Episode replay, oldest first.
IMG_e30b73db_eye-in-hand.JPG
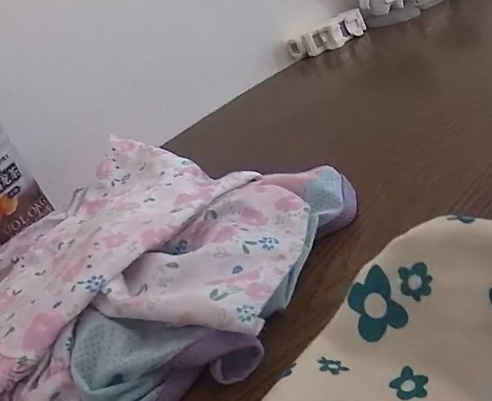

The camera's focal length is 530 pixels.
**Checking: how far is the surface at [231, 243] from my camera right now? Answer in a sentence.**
The camera is 26.1 centimeters from the surface at [231, 243].

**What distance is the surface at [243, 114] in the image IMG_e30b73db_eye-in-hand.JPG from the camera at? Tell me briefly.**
Around 55.0 centimeters.

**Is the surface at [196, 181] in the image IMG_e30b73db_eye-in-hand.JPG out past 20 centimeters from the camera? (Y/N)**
Y

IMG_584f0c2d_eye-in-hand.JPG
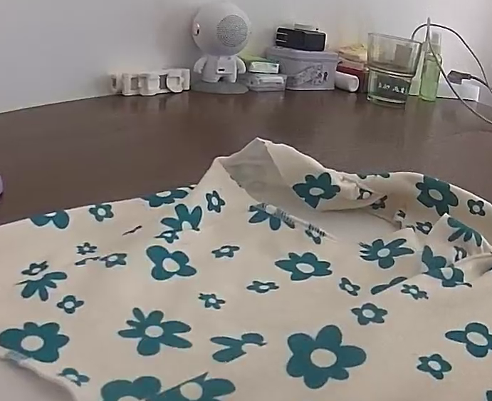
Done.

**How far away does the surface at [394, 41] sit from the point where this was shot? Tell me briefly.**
79.8 centimeters.

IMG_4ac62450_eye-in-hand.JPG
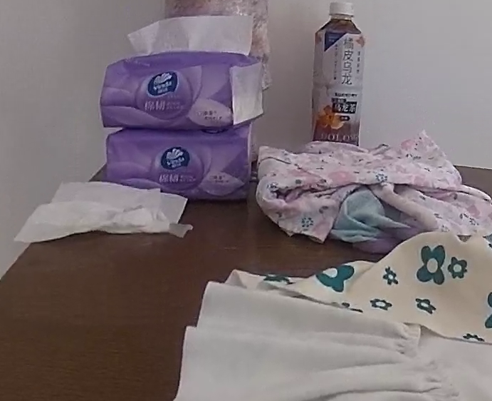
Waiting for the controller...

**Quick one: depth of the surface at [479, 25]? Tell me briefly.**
68.8 centimeters from the camera.

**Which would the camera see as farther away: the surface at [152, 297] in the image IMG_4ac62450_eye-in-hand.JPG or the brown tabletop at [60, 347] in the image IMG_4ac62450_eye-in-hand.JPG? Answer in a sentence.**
The surface at [152, 297] in the image IMG_4ac62450_eye-in-hand.JPG is the farther one.

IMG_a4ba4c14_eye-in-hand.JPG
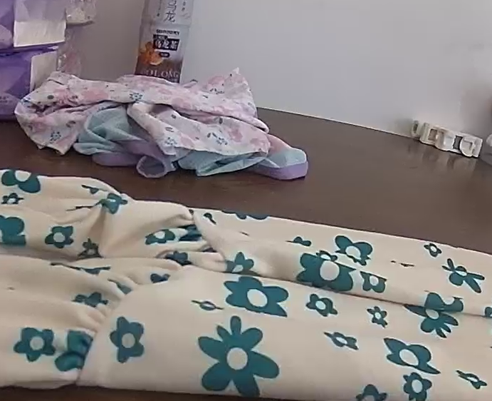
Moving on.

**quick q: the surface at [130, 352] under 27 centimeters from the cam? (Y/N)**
Y

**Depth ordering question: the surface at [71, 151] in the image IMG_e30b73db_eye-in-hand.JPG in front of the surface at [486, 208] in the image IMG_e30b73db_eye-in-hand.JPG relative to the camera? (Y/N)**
N

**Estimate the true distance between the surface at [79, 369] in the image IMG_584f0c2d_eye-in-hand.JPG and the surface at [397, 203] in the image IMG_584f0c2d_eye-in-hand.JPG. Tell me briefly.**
About 24.5 centimeters.

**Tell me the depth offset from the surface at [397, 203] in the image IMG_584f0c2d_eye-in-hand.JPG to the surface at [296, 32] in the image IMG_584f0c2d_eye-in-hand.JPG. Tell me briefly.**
Close to 47.8 centimeters.

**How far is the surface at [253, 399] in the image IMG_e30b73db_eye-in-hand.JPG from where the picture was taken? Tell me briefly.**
Around 21.2 centimeters.

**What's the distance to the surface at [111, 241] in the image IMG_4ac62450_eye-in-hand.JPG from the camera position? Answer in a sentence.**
I'd say 43.2 centimeters.

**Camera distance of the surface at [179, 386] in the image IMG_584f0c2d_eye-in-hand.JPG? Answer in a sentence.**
I'd say 17.8 centimeters.

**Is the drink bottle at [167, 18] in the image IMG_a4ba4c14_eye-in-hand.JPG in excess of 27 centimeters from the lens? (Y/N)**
Y

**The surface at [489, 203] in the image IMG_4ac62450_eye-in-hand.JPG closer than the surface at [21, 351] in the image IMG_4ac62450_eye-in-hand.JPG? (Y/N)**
N

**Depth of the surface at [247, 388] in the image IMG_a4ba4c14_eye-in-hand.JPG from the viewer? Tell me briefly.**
Roughly 18.8 centimeters.

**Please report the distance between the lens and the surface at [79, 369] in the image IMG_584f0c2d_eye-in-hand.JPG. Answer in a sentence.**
Its depth is about 19.3 centimeters.

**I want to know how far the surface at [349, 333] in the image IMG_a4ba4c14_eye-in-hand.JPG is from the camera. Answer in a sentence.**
I'd estimate 22.3 centimeters.

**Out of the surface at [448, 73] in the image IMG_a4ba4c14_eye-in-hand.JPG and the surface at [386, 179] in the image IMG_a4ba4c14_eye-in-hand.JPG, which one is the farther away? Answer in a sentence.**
The surface at [448, 73] in the image IMG_a4ba4c14_eye-in-hand.JPG sits farther back.

